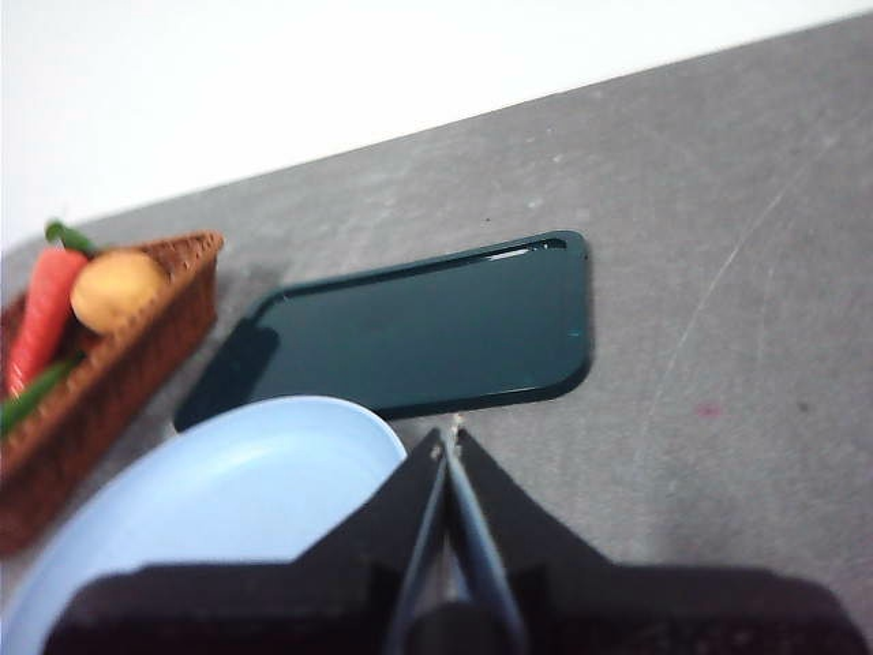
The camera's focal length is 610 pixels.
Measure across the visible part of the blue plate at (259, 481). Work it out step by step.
Real size ~ 18.8 cm
Opposite edges: (31, 570), (394, 435)
Size in pixels = sqrt((394 - 31)**2 + (570 - 435)**2) = 387 px
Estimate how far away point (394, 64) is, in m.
0.707
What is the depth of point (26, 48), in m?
0.757
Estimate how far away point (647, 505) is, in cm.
24.8
